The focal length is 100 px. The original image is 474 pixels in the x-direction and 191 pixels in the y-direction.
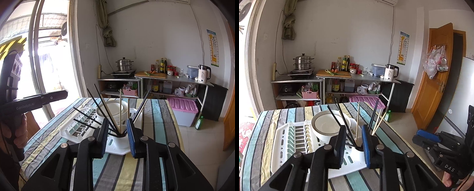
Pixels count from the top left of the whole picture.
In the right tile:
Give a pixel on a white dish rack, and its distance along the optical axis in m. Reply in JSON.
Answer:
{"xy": [283, 144], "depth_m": 0.280}

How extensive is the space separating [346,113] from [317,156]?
1.673ft

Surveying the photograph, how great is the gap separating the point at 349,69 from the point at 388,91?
0.771 metres

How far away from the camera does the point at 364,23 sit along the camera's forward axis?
4.527 ft

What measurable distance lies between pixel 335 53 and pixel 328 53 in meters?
0.105

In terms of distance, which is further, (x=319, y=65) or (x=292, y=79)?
(x=319, y=65)

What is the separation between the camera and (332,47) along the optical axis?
4.722 feet

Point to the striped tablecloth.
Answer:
[257, 136]

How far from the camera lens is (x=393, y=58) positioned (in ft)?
5.750

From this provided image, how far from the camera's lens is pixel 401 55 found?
5.752ft

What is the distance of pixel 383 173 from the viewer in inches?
1.85

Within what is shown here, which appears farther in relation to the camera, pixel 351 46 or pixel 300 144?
pixel 351 46

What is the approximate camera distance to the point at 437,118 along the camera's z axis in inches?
48.51

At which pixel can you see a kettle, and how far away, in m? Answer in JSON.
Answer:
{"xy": [390, 72], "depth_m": 1.349}

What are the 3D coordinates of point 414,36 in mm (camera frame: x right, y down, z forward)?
(1269, -1311, 1616)

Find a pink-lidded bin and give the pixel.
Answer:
(369, 101)

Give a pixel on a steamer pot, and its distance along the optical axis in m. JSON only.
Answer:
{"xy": [303, 62], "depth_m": 1.141}

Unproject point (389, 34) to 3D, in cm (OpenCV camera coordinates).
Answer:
(60.7, -113.5, 153.1)

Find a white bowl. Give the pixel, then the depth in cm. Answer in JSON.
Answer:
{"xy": [328, 125], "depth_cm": 38.4}

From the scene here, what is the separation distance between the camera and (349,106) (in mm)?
643

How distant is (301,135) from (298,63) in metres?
1.105

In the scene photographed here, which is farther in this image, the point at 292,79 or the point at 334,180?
the point at 292,79

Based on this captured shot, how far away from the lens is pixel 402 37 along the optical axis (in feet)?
5.217
